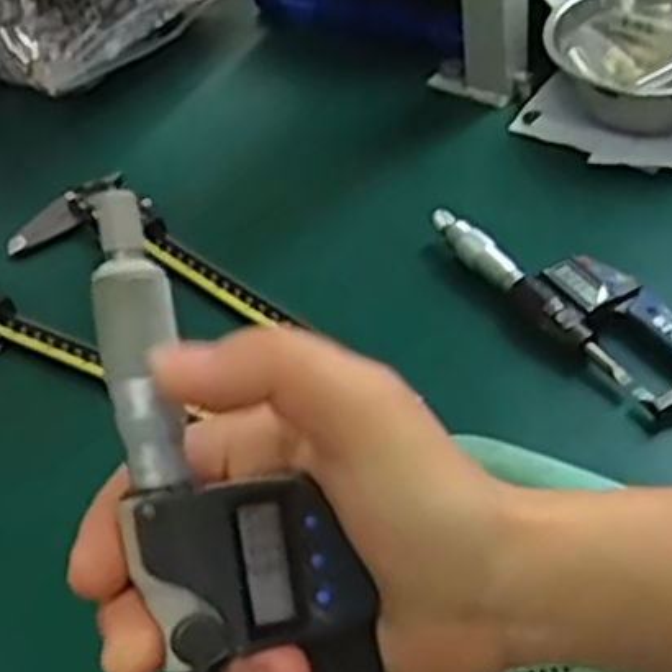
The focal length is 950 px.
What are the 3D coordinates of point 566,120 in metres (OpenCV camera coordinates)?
(0.145, -0.133, 0.602)

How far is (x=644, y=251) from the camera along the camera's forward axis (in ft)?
1.651

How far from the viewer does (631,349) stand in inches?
18.04

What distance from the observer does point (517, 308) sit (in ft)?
1.575

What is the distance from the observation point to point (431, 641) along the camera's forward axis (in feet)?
0.730

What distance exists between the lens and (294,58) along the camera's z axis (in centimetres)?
72.6

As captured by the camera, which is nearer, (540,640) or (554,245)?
(540,640)

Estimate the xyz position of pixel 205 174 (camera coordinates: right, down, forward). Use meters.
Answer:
(-0.086, -0.107, 0.681)

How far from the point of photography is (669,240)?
19.65 inches

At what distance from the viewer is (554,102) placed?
0.614m

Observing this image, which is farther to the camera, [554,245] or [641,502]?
[554,245]

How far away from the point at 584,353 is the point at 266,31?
0.408m

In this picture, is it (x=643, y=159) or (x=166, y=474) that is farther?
(x=643, y=159)

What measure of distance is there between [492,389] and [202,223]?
0.887 feet

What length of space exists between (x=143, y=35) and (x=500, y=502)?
57.5 centimetres

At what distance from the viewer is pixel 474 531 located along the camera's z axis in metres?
0.206

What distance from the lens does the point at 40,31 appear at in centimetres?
68.4

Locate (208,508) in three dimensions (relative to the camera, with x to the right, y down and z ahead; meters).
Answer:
(-0.029, 0.040, 0.220)

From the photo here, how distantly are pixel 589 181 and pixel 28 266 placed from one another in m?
0.332

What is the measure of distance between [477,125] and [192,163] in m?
0.200

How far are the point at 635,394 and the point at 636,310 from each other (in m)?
0.049
